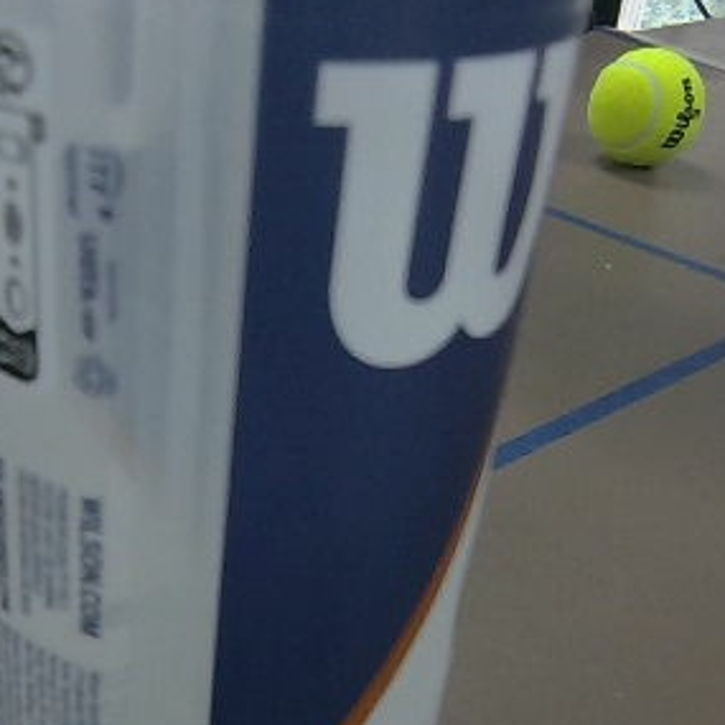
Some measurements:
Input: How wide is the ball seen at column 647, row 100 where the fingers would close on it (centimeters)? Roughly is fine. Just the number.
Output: 7
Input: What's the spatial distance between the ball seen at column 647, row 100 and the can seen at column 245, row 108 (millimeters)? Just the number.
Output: 660
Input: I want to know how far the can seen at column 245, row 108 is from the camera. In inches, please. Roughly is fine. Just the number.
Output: 4
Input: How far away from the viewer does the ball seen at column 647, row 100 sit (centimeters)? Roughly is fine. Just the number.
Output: 69
